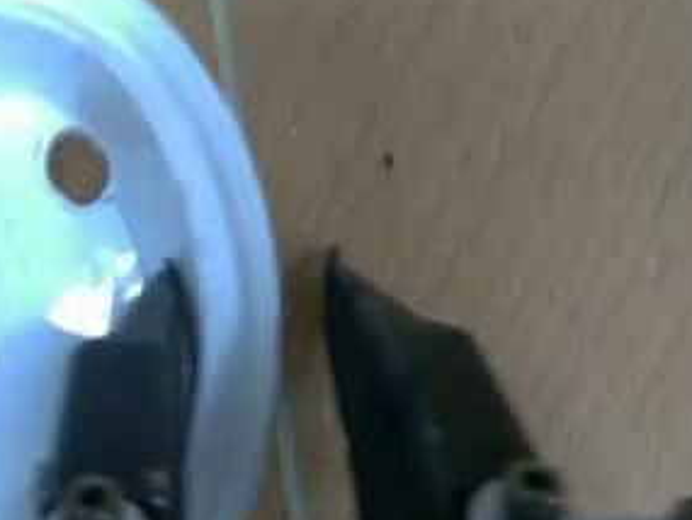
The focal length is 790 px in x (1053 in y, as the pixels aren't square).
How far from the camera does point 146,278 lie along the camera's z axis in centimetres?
13.5

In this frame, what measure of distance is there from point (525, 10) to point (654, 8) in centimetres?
2.1

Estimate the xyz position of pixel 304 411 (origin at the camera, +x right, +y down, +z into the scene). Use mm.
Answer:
(-7, 19, 136)

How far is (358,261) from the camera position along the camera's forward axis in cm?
14.1

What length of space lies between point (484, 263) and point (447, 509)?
0.175 ft

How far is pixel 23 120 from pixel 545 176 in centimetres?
9.2

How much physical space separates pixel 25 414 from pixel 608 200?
104mm

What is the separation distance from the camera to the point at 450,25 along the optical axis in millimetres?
150

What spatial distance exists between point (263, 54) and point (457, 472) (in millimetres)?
76

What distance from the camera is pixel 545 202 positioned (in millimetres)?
144

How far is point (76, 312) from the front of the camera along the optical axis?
0.437ft

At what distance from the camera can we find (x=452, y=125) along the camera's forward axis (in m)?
0.146

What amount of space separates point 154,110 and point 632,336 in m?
0.083

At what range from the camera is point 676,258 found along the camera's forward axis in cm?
14.3

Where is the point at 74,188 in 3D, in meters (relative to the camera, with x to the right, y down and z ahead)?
(-0.048, -0.010, 0.135)

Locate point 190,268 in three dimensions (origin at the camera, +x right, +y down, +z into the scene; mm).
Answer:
(-26, 1, 127)

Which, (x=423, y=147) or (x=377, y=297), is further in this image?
(x=423, y=147)

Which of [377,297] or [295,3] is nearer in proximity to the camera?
[377,297]

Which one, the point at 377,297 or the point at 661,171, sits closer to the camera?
the point at 377,297

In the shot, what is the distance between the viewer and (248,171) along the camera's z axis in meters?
0.131

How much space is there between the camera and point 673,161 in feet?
0.480
